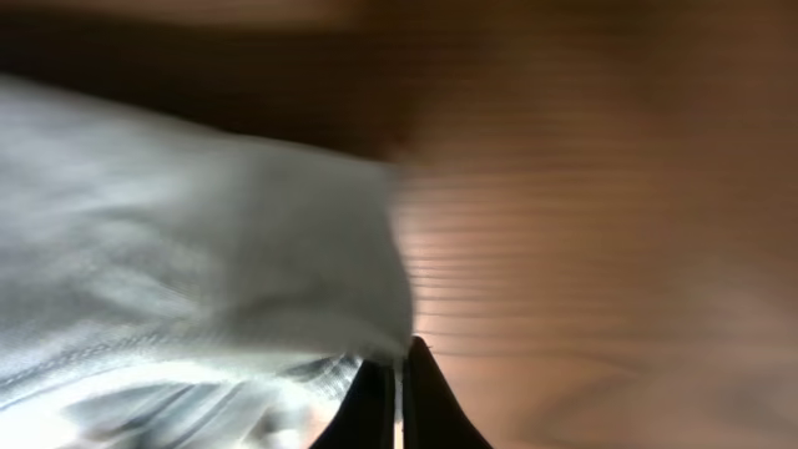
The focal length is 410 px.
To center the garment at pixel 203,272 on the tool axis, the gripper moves 6.2 centimetres to the left and 0.3 centimetres up.
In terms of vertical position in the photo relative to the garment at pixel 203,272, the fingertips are further down.
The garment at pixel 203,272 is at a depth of 12.9 centimetres.
